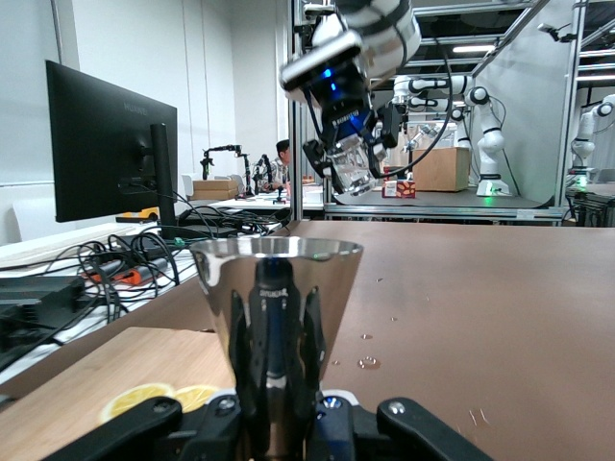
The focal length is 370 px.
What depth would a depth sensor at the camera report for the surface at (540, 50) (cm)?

212.9 cm

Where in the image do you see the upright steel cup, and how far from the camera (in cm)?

(277, 331), 8.8 cm

